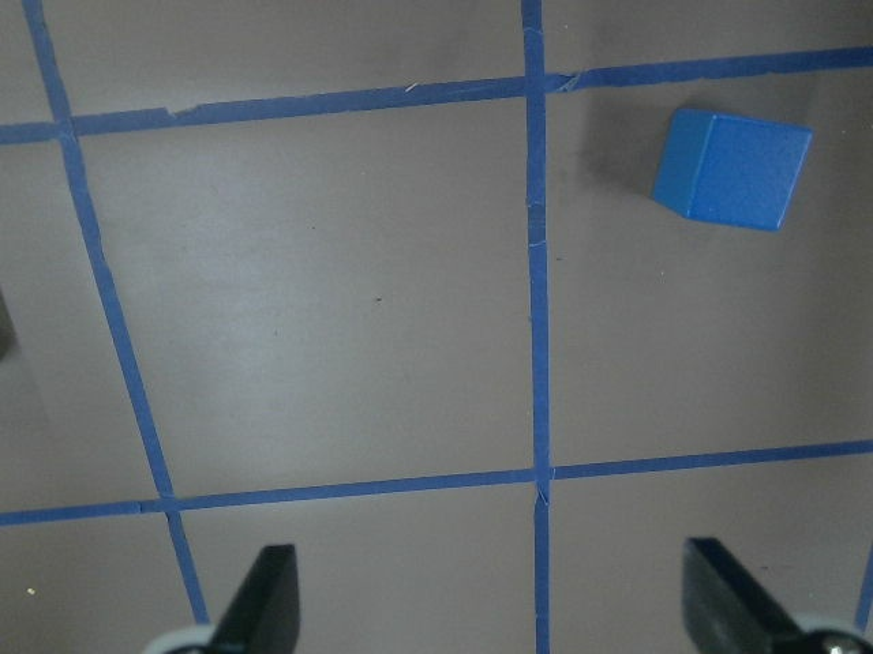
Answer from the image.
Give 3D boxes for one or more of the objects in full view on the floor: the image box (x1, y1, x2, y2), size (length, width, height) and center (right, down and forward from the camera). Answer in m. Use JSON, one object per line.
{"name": "blue cube", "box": [652, 109, 812, 230], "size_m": [0.051, 0.048, 0.050], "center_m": [0.143, -0.081, 0.316]}

